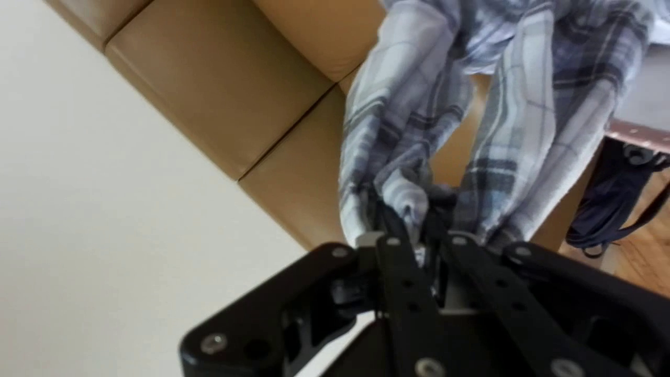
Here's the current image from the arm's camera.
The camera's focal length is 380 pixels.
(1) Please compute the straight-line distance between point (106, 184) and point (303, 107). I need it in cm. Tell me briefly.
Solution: It's about 68 cm.
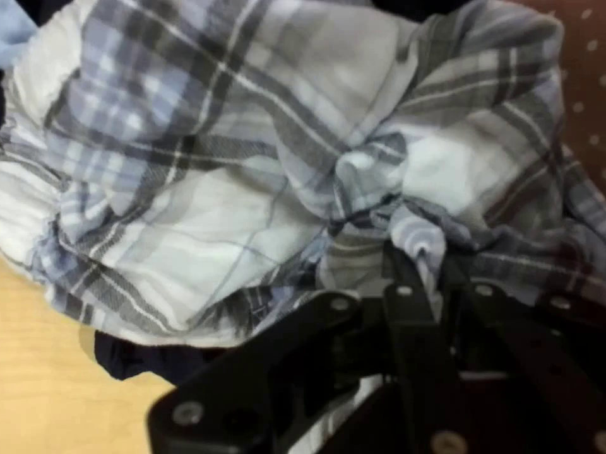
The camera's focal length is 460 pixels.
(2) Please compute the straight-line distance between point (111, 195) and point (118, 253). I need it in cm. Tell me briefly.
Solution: It's about 3 cm.
